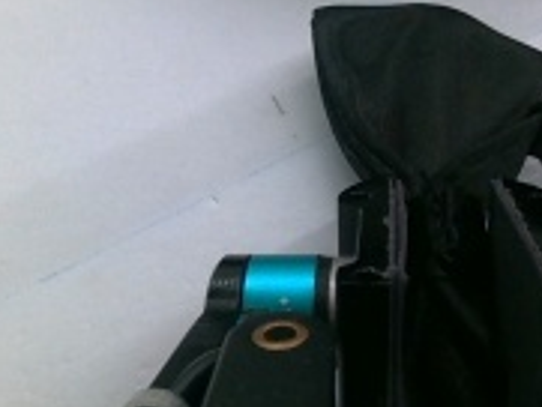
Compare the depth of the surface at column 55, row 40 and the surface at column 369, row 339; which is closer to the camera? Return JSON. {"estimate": "surface at column 369, row 339"}
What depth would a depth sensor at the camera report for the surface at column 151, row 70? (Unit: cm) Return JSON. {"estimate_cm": 14.2}
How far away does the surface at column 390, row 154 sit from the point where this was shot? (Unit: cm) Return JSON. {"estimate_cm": 9.8}
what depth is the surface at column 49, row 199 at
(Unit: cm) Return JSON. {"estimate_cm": 12.9}
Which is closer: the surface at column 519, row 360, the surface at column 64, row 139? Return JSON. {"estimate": "surface at column 519, row 360"}
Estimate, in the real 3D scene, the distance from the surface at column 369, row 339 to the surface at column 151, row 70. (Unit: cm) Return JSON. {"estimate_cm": 8.8}
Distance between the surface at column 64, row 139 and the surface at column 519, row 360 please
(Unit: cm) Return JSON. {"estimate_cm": 9.8}
